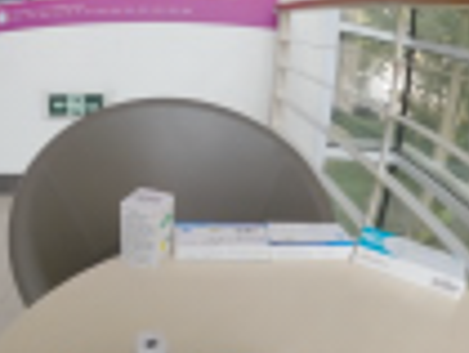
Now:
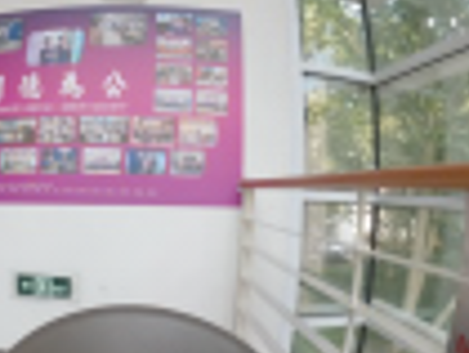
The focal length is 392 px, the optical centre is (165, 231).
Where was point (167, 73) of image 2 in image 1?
out of view
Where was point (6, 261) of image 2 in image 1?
[38, 84]
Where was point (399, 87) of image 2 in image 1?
out of view
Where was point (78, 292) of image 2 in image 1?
hidden
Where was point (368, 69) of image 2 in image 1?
out of view
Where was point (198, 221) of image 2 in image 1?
[234, 39]
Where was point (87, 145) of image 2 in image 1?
out of view
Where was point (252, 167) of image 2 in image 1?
out of view
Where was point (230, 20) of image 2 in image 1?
out of view
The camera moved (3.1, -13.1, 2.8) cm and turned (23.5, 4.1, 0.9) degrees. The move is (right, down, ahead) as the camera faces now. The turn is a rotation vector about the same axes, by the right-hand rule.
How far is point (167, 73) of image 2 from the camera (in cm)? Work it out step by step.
Same point in image 1: out of view, so can't triangulate
Depth ≈ 213.6 cm
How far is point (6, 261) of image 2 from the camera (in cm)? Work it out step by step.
Same point in image 1: (38, 84)
Lens distortion: too large to triangulate
Depth ≈ 220.8 cm
